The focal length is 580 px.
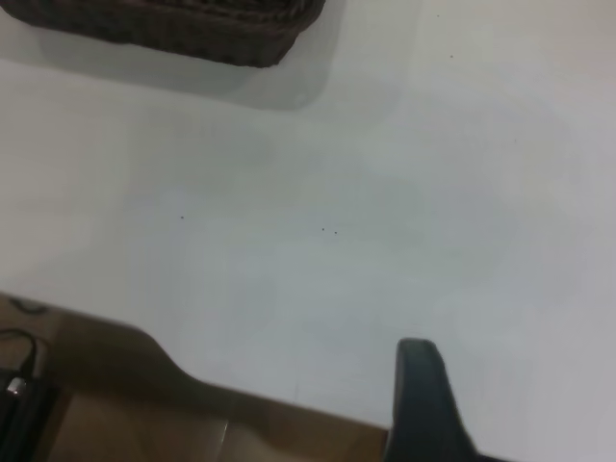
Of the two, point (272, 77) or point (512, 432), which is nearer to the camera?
point (512, 432)

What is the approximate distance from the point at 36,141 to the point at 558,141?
41.0 cm

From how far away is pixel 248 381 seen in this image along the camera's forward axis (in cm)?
40.4

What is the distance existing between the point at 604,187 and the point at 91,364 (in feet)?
3.497

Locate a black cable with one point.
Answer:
(30, 359)

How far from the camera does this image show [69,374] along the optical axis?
48.07 inches

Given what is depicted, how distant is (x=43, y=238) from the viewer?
0.437 metres

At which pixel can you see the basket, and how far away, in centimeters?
(192,30), 41.9 centimeters

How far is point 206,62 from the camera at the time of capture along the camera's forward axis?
1.599 feet

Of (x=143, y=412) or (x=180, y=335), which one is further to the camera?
(x=143, y=412)

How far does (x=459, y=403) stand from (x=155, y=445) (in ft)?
3.018

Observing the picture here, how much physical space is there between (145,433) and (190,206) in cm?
87.5

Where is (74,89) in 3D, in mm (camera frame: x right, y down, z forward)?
(-184, -118, 478)

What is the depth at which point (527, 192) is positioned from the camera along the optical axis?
1.478ft

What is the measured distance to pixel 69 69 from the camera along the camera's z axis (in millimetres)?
484

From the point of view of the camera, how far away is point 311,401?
400mm

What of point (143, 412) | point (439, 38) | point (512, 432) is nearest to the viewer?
point (512, 432)

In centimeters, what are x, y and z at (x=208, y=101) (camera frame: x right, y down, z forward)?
(-7.6, -10.9, 47.5)

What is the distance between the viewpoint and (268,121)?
0.470m
